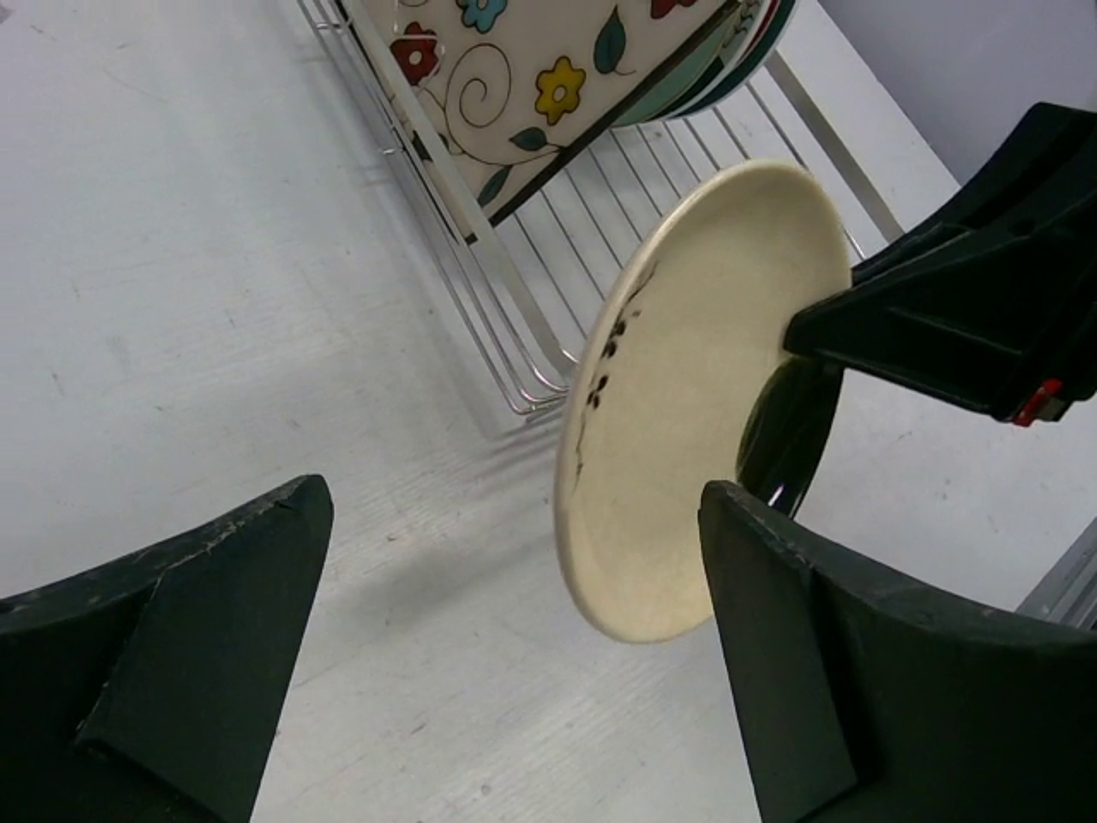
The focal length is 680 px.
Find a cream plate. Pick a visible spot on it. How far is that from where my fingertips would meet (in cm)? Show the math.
Where the fingertips would meet: pixel (511, 493), depth ≈ 14.9 cm
Cream plate: pixel (683, 352), depth ≈ 21.4 cm
Forward = object depth - fingertip depth = 21.4 - 14.9 = 6.5 cm
Right of the fingertips ≈ 5.2 cm
Down from the fingertips ≈ -3.8 cm
Straight-line distance = √(forward² + right² + down²) = √(6.5² + 5.2² + (-3.8)²) = 9.2 cm
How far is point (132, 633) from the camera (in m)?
0.08
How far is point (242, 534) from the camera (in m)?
0.11
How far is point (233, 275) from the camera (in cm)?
38.3
